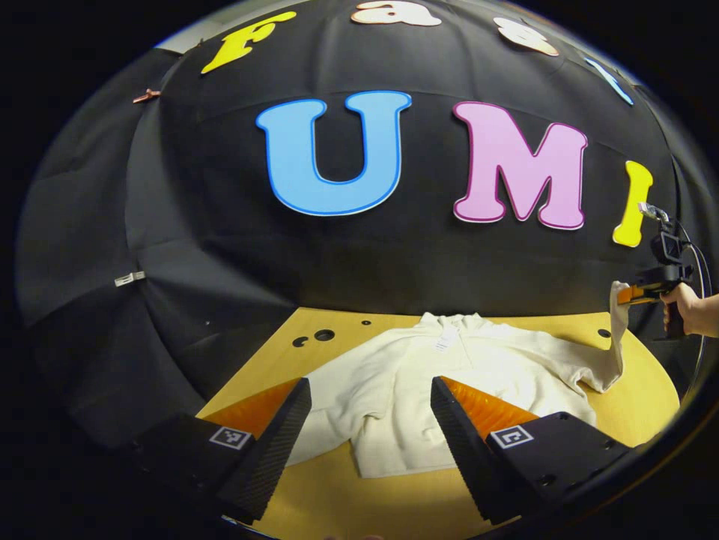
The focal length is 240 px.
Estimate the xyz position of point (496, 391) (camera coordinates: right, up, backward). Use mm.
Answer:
(258, -262, -344)

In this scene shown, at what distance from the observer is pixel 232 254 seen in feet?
2.08

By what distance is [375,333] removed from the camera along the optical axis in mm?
604

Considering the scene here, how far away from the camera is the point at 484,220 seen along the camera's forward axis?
1.510 feet

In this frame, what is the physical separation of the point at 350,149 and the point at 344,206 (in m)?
0.14

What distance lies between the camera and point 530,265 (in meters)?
0.49

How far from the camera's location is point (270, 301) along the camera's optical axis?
28.65 inches

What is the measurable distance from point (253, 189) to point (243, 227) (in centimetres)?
12.6

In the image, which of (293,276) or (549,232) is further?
(293,276)

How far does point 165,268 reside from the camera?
551 millimetres

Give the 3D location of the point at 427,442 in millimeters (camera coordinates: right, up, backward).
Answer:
(99, -297, -263)

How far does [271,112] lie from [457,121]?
411 millimetres

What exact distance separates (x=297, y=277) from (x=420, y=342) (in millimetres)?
387

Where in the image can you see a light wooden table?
[416,502]

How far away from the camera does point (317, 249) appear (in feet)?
1.96

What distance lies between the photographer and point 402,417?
32.7 centimetres

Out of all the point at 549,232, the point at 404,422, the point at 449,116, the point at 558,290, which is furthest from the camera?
the point at 558,290

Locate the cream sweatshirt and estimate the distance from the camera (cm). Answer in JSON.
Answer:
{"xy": [409, 390], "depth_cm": 39.4}

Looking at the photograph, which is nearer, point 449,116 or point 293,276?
point 449,116
